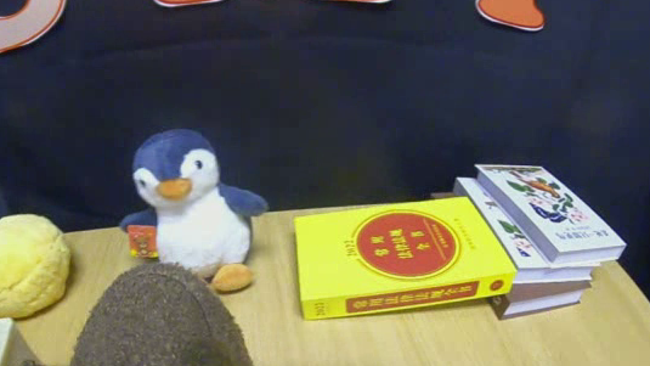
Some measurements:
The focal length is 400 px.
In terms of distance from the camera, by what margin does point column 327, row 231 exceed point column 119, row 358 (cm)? approximately 41.1 centimetres
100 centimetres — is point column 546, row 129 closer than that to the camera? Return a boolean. true
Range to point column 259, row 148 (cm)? approximately 67.9 centimetres
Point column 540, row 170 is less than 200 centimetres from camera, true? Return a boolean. true
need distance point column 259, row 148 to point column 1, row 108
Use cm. approximately 51.5 centimetres
